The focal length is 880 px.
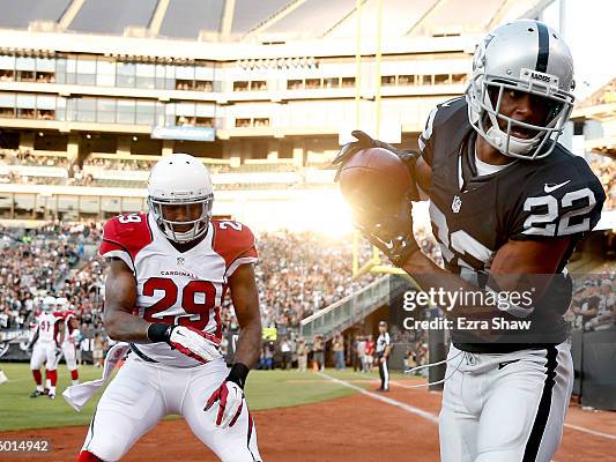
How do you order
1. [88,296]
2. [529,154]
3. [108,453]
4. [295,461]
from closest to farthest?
[529,154] → [108,453] → [295,461] → [88,296]

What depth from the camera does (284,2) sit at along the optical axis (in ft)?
173

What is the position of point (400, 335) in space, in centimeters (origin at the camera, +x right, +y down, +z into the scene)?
(265, 300, 2520)

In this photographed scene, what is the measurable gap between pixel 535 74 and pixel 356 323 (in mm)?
26751

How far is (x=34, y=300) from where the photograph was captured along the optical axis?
2837cm

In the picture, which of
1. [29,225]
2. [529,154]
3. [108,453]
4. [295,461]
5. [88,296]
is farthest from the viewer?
[29,225]

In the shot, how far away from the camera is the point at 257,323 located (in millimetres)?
4596

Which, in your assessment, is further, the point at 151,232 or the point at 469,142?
the point at 151,232

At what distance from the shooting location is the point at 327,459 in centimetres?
813

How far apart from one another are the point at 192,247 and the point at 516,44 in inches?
87.4

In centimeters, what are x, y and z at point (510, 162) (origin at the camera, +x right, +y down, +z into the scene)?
(67, -23, 289)

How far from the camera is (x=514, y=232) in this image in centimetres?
283

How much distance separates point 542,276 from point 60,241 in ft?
115

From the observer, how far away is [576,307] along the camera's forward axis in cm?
1371

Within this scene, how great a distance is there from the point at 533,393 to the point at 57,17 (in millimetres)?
53063

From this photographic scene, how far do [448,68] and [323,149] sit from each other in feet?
27.9

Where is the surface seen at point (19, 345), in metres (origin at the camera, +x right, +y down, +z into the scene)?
(-8.70, 3.47, 26.70)

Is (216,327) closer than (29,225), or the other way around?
(216,327)

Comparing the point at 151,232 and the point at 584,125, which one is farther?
the point at 584,125

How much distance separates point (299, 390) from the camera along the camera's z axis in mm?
16741

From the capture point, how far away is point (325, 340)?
27338 millimetres

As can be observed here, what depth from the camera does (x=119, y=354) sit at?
179 inches

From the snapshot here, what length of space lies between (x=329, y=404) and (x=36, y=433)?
5.44 meters
